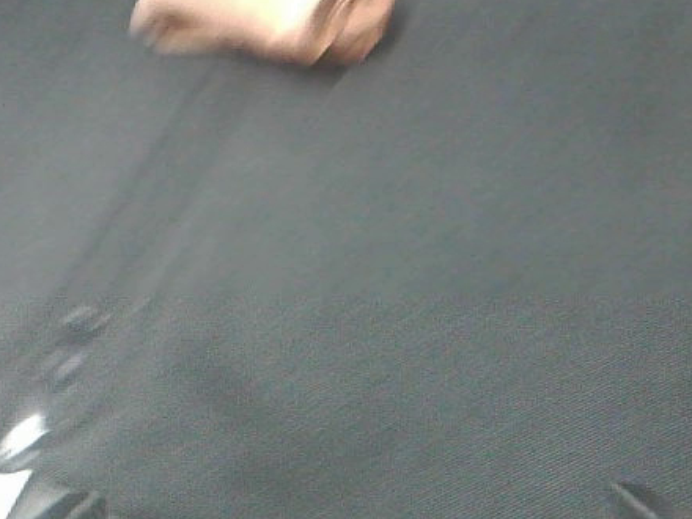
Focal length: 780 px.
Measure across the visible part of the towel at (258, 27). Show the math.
Physical size ≈ 19.1 cm
Endpoints: (131, 27), (386, 27)
Size in the image = 386 − 131 = 255 px
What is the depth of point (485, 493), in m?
0.38
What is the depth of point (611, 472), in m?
0.38
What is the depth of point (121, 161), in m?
0.53
